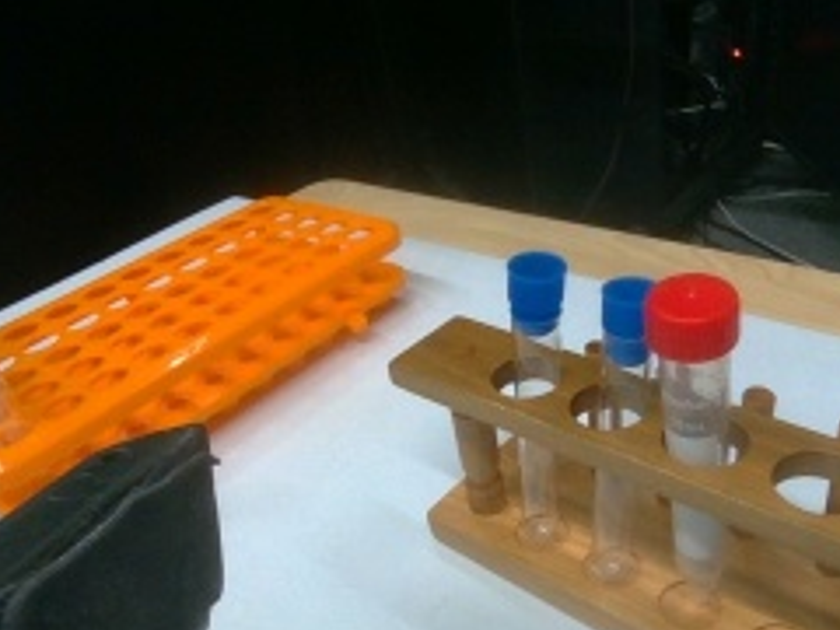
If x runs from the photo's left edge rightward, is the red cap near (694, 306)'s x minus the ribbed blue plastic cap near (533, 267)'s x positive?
yes

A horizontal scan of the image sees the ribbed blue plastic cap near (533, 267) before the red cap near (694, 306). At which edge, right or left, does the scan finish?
right

